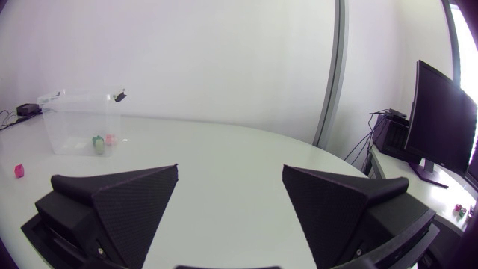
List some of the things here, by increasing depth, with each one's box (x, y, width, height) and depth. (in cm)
1. green object: [92, 135, 13, 20]; 35.8 cm
2. pink object: [105, 134, 11, 12]; 38.1 cm

